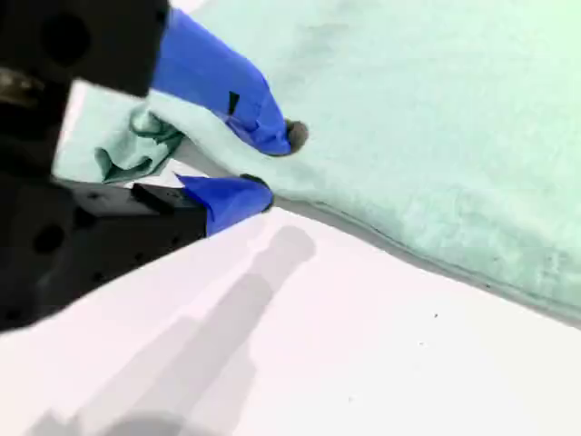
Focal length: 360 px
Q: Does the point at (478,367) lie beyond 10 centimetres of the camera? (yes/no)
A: no
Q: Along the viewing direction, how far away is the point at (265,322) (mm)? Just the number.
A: 110
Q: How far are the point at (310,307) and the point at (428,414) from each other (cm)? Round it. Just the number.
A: 4
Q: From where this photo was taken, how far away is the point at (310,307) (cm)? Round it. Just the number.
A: 11
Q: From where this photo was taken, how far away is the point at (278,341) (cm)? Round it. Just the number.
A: 10
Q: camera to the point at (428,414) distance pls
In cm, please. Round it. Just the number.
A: 8
